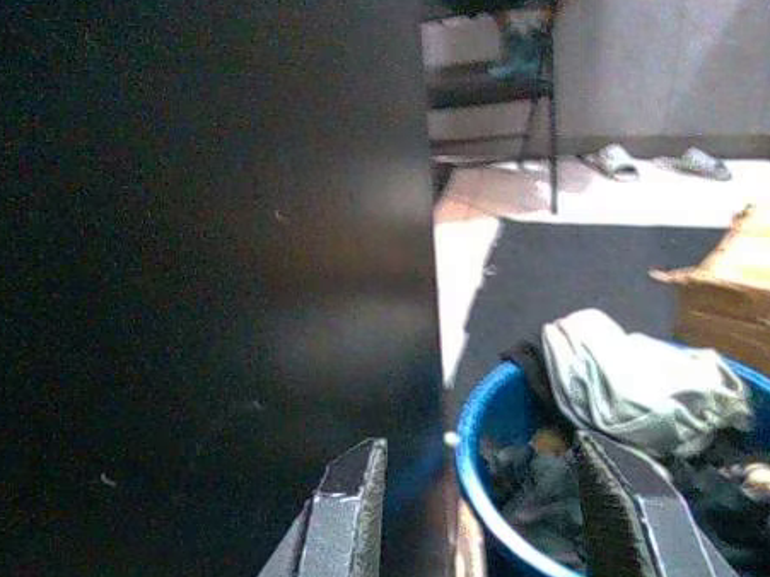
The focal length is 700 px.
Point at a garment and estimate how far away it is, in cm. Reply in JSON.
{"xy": [635, 383], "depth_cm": 59.7}
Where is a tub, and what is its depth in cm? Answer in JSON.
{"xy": [518, 543], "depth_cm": 49.2}
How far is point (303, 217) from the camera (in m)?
0.230
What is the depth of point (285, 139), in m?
0.213
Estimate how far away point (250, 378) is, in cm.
19.4
